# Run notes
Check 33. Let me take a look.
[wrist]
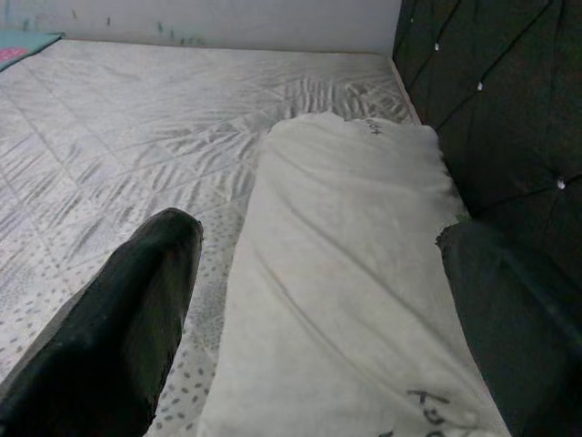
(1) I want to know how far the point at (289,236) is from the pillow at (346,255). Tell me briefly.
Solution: ~7.4 centimeters
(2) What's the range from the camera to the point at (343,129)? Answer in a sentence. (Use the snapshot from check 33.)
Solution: The point at (343,129) sits about 60.7 centimeters away.
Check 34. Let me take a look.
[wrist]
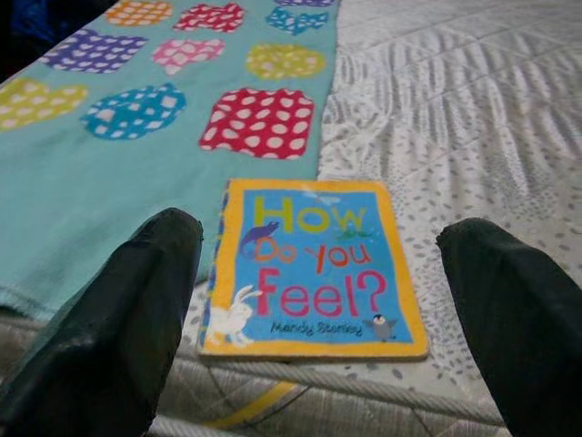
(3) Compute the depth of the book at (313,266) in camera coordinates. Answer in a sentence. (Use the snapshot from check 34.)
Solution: It's roughly 32.2 centimeters from the lens.
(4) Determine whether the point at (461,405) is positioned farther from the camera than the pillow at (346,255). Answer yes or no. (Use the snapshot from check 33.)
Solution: no
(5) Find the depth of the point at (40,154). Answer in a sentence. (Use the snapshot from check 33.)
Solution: The depth is 80.5 centimeters.
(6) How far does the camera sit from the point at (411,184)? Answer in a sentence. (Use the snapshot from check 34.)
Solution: It's about 40.2 centimeters away.
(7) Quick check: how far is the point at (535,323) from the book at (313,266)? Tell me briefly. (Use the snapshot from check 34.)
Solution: ~26.0 centimeters
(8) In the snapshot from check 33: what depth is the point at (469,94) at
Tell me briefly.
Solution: Roughly 70.4 centimeters.
